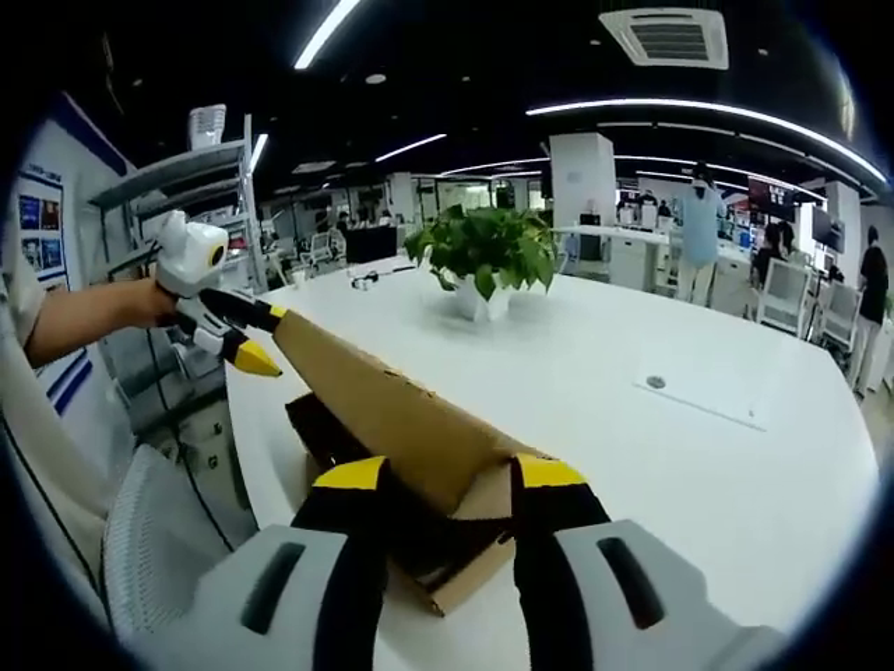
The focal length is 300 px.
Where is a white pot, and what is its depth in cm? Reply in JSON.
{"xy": [477, 308], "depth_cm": 73.7}
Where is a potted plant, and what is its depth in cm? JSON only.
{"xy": [489, 252], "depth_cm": 63.5}
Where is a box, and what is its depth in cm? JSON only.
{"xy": [449, 455], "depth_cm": 10.7}
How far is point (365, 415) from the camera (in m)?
0.138
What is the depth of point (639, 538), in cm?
4.7
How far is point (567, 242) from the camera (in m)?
4.038
